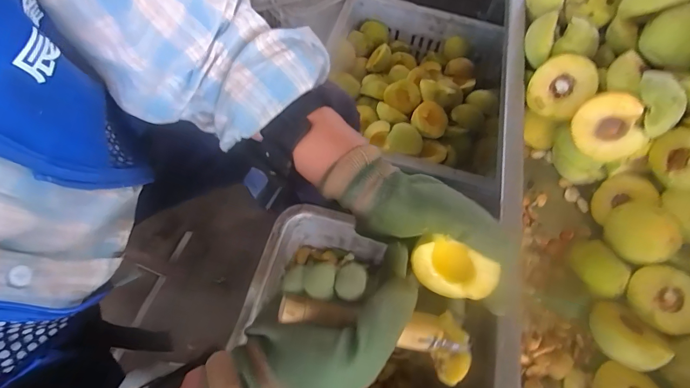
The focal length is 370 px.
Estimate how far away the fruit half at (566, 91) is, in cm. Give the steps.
Endpoints: (527, 86), (598, 86)
Actual size ≈ 7.5 cm
Size in pixels = 598 - 527 = 71 px
Distance = focal length · actual size / size in pixels = 370 · 7.5 / 71 = 39.1 cm
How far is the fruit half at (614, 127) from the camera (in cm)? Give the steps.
Endpoints: (571, 137), (648, 138)
Actual size ≈ 7.3 cm
Size in pixels = √((648 - 571)² + (138 - 137)²) = 77 px
Distance = focal length · actual size / size in pixels = 370 · 7.3 / 77 = 35.1 cm
